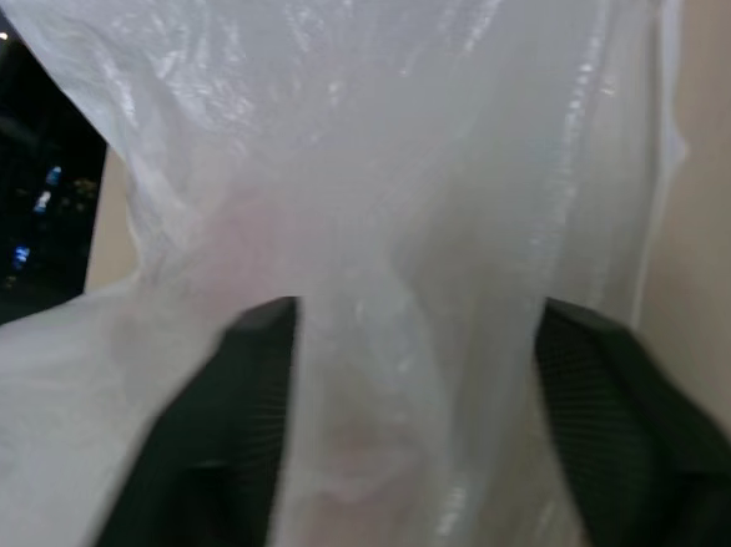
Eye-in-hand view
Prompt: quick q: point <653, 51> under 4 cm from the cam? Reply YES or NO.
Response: NO

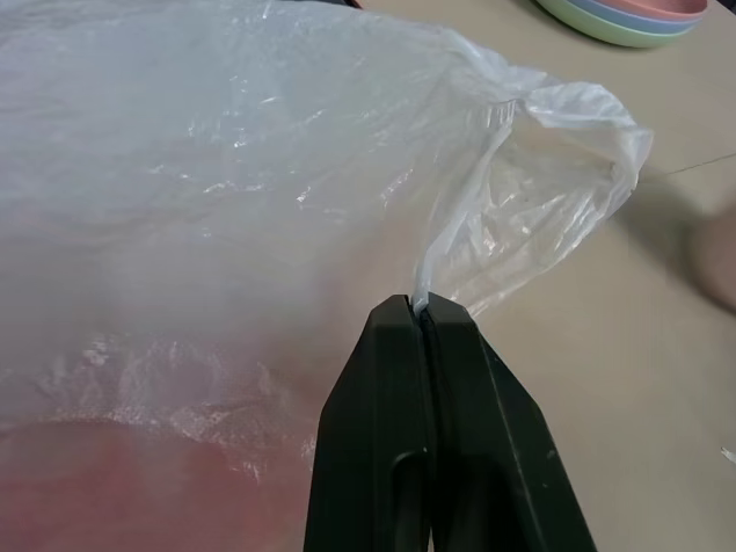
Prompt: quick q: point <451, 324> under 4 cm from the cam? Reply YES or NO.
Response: NO

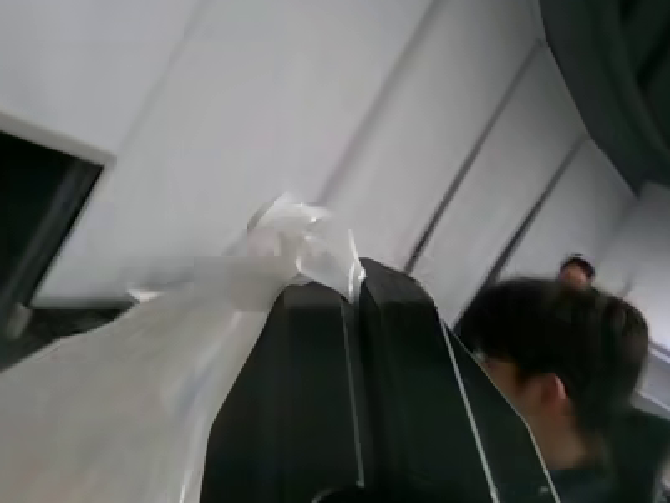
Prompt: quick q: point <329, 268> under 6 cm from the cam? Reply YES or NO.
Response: NO

